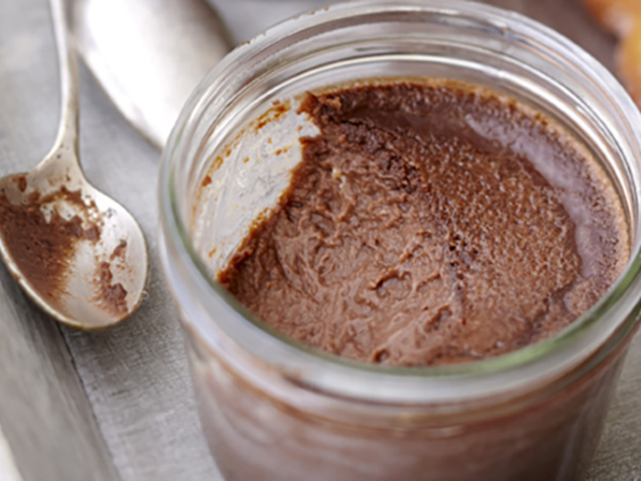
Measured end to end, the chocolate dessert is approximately 6.7 cm.
